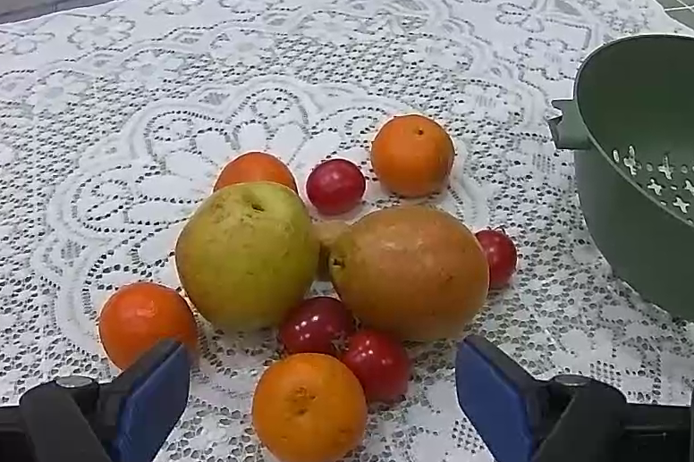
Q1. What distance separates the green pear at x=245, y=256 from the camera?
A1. 272 mm.

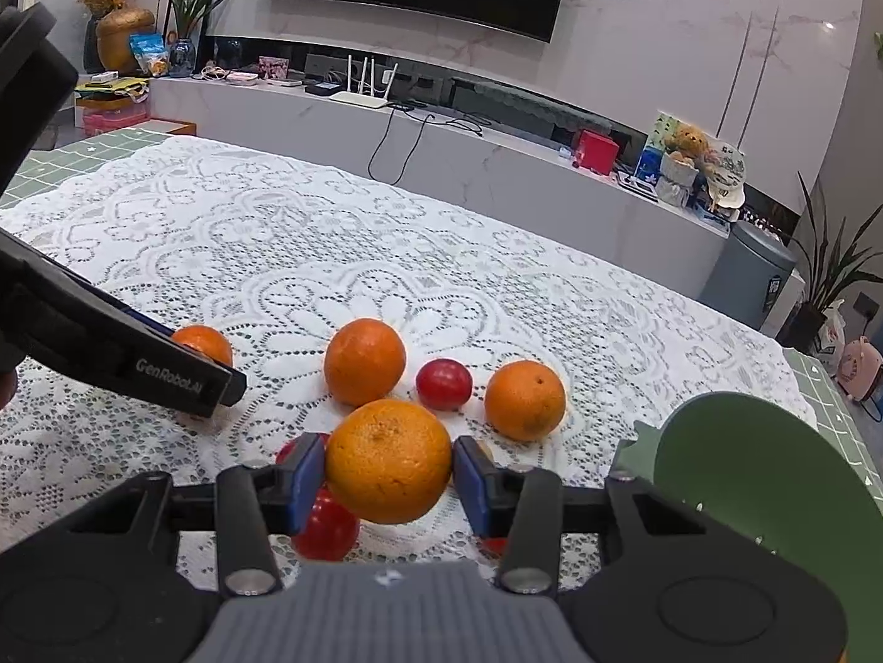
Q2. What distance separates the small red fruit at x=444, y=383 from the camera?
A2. 264 mm.

